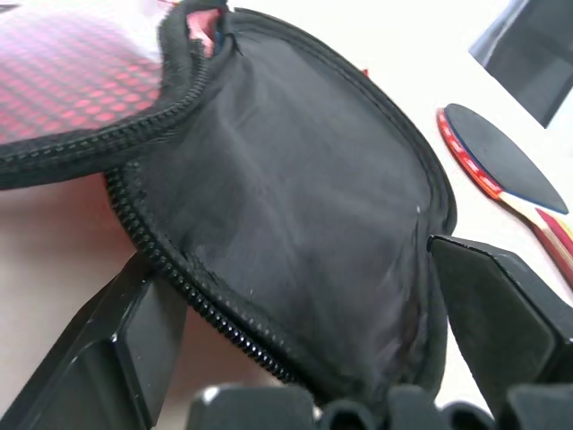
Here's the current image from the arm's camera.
1. how far away is point (148, 240) from the camera in this shot
[A] 1 inch [B] 2 inches [C] 3 inches
[C]
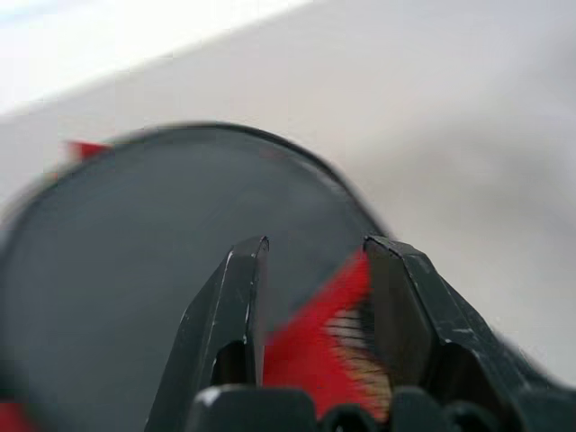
2. how far away is point (193, 312) from the camera in this shot
[A] 4 inches [B] 2 inches [C] 1 inch [D] 3 inches
[D]
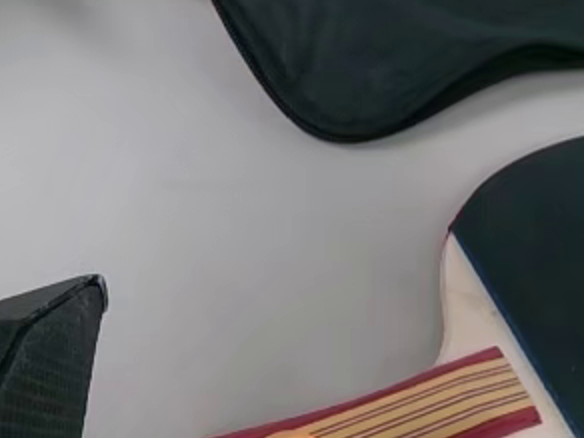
3. how far away is point (297, 7) from the camera in this shot
[A] 6 inches [B] 12 inches
[B]
